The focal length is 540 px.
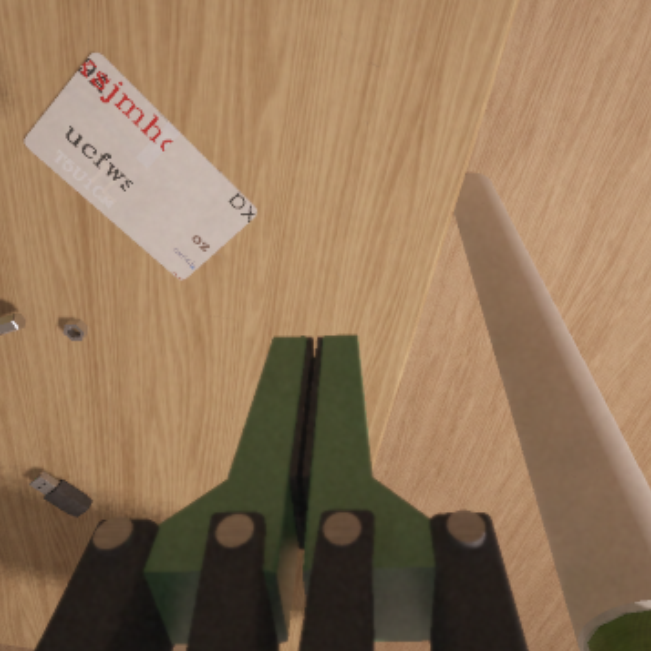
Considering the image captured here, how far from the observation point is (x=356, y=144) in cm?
21.2

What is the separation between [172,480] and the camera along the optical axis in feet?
1.107

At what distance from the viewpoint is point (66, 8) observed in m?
0.196

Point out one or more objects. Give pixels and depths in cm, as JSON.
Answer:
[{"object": "nut", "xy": [79, 327], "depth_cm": 27.2}, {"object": "card", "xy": [139, 168], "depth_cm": 22.7}, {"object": "plug", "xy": [62, 495], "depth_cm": 34.0}]

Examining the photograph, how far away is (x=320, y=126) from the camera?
210 mm

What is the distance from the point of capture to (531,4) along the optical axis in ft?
2.862
